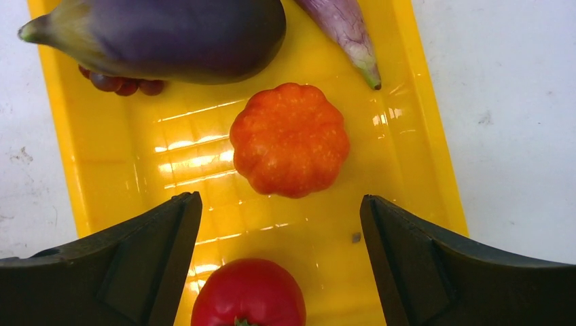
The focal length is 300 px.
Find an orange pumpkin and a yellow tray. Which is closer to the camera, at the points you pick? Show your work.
Orange pumpkin: at (289, 137), depth ≈ 18.3 cm
Yellow tray: at (147, 147), depth ≈ 25.2 cm
Compare the depths: 18.3 < 25.2
Closer: orange pumpkin
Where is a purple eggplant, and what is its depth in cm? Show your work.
Pixel: (193, 41)
Edges: (30, 42), (282, 42)
Size in pixels = 282 − 30 = 252 px
Physical size ≈ 14.3 cm
Distance = focal length × physical size ÷ size in pixels = 300 × 14.3 ÷ 252 = 17.0 cm
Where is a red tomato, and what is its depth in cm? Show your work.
Pixel: (250, 293)
Edges: (200, 292), (301, 292)
Size in pixels = 301 − 200 = 101 px
Physical size ≈ 6.8 cm
Distance = focal length × physical size ÷ size in pixels = 300 × 6.8 ÷ 101 = 20.2 cm
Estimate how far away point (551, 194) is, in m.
0.234
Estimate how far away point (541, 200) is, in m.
0.234
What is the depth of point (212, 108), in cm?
25.0
